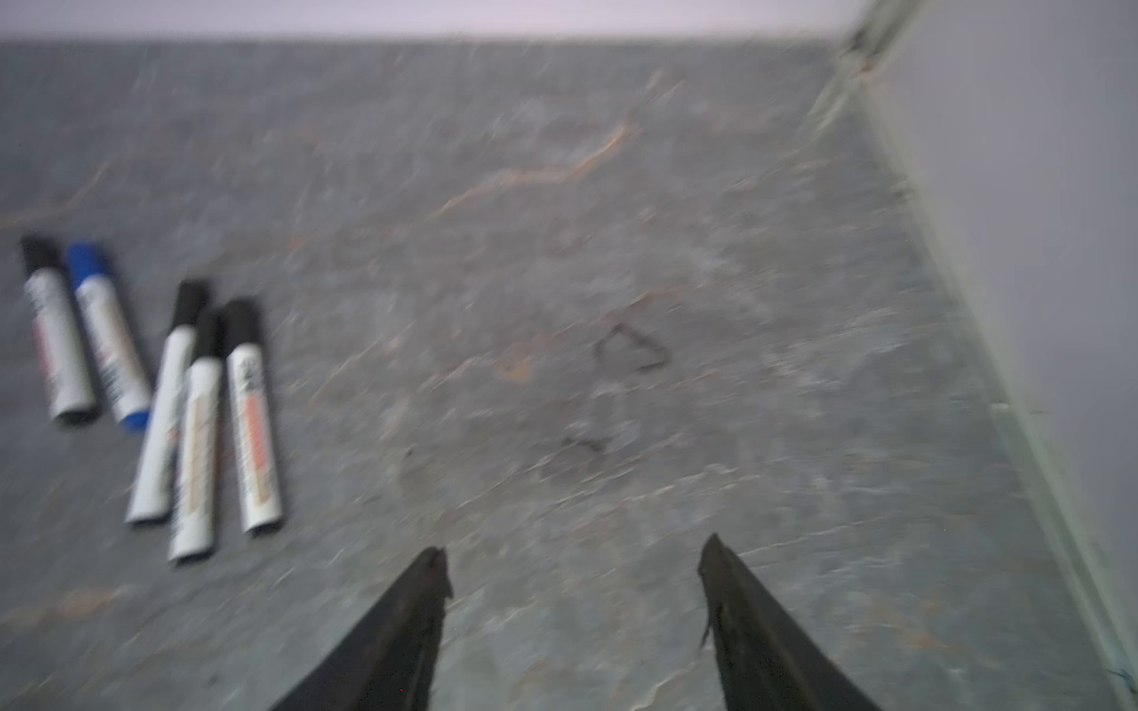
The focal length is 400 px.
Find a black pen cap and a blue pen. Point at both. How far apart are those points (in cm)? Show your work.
Black pen cap: at (243, 319), depth ≈ 25.3 cm
Blue pen: at (116, 356), depth ≈ 23.1 cm
Offset in the image plane ≈ 5.9 cm
Depth offset = 25.3 - 23.1 = 2.2 cm
Straight-line distance = √(offset in the image plane² + depth offset²) = √(5.9² + 2.2²) = 6.3 cm
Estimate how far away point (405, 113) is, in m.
0.330
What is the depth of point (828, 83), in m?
0.372
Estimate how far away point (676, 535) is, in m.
0.222
